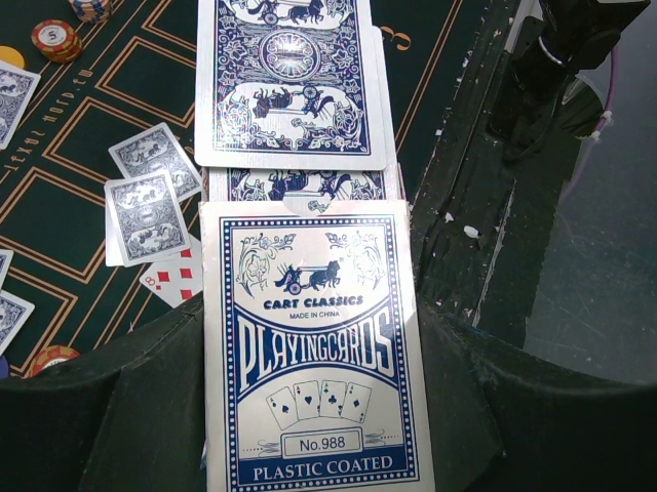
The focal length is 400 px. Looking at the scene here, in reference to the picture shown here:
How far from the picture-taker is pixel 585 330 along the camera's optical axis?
420 millimetres

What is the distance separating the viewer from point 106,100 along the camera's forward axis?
1.366ft

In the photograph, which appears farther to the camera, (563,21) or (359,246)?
(563,21)

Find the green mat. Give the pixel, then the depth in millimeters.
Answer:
[72, 220], 377 millimeters

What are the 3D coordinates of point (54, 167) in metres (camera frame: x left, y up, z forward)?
(0.260, 0.080, 0.389)

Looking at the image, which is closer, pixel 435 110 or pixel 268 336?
pixel 268 336

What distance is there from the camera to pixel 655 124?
51.8 cm

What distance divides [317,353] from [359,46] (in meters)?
0.109

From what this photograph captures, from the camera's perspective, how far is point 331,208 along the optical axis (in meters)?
0.126

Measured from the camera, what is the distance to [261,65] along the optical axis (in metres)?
0.137

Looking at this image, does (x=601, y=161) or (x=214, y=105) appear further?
(x=601, y=161)

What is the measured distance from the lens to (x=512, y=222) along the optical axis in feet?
1.456

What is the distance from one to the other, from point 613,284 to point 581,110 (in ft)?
0.746

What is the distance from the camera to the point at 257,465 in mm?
66

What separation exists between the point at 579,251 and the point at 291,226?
44.1 cm

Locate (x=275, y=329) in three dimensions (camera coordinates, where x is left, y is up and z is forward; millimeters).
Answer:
(12, -21, 103)

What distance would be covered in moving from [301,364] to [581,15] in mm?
442

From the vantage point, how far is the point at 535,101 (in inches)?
19.13

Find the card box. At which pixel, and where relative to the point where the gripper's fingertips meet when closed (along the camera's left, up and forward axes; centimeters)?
(313, 379), offset (0.0, -1.9, -3.6)
